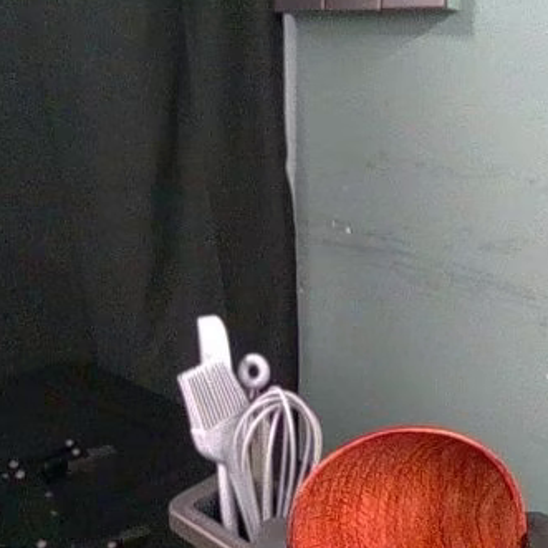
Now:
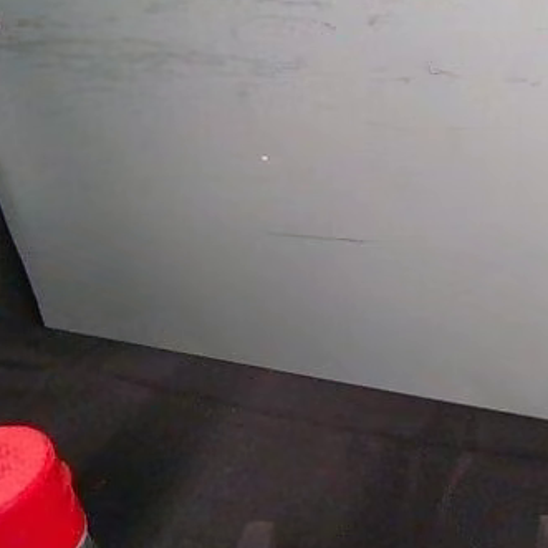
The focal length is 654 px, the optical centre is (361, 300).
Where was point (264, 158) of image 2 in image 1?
[547, 376]
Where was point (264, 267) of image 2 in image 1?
[518, 462]
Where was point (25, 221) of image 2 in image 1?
[313, 371]
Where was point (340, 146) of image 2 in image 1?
out of view
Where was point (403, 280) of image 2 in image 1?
out of view
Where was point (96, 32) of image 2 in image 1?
[431, 253]
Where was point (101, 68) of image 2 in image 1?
[425, 278]
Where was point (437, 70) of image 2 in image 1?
out of view
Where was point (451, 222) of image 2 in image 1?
out of view
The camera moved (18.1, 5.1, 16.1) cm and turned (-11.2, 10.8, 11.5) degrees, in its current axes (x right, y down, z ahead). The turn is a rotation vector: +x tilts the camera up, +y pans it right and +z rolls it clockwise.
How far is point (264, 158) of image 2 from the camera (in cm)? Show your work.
In image 1: (547, 376)
Lens distortion: small
Corrected for the turn = (547, 376) rotated by (11.2, -10.8, -11.5) degrees = (418, 223)
Parallax in x = 418 − 264 = 154 px
Pixels from centre = 418 − 361 = 57 px
Depth = (focal length × move right − pixels from centre × move ahead) ÷ parallax = (654 × 18.1 − 57 × 16.1) ÷ 154 = (11837.4 − 917.7) ÷ 154 = 10919.7 ÷ 154 = 70.9 cm
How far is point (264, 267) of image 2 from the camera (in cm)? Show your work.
In image 1: (518, 462)
Lens distortion: small
Corrected for the turn = (518, 462) rotated by (11.2, -10.8, -11.5) degrees = (405, 308)
Parallax in x = 405 − 264 = 141 px
Pixels from centre = 405 − 361 = 44 px
Depth = (focal length × move right − pixels from centre × move ahead) ÷ parallax = (654 × 18.1 − 44 × 16.1) ÷ 141 = (11837.4 − 708.4) ÷ 141 = 11129 ÷ 141 = 78.9 cm
